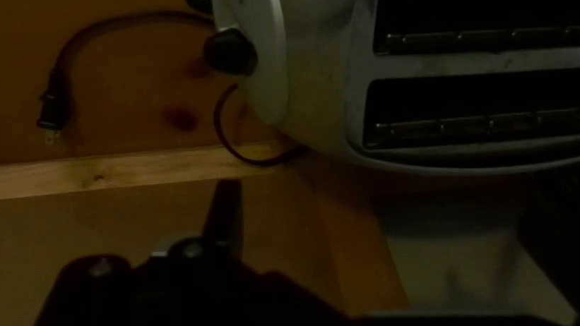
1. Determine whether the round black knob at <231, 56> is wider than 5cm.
No
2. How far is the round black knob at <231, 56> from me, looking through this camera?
24.3cm, roughly.
